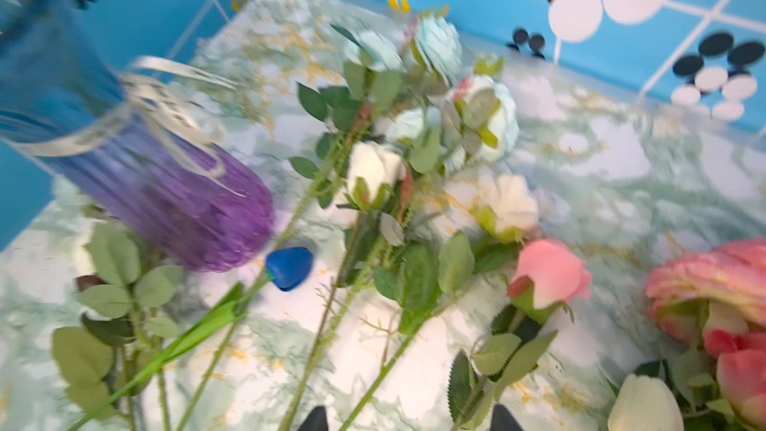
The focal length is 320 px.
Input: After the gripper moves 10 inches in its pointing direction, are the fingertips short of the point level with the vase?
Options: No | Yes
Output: No
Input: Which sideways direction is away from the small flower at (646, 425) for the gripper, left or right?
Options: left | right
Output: left
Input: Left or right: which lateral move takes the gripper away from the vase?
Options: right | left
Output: right
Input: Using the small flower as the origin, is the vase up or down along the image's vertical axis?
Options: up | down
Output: up
